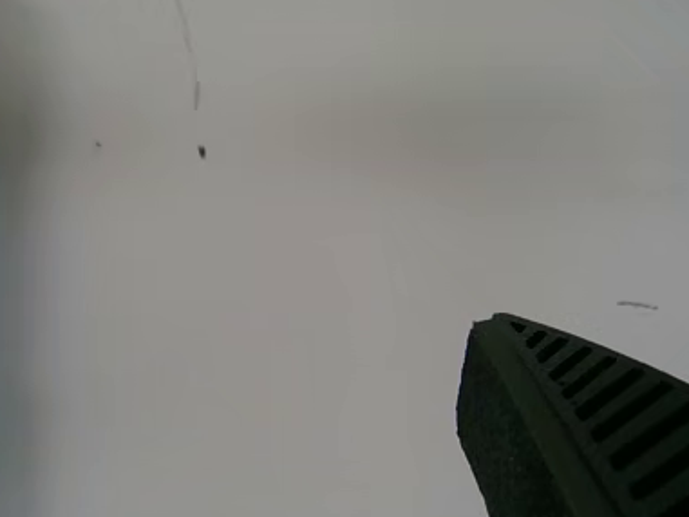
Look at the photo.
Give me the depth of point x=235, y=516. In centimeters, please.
34.7 centimeters
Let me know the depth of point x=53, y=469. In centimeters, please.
33.6 centimeters
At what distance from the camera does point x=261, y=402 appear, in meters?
0.364 meters
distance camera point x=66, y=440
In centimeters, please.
34.1 centimeters
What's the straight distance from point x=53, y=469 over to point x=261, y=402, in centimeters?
11.0 centimeters
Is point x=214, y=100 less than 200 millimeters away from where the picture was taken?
no
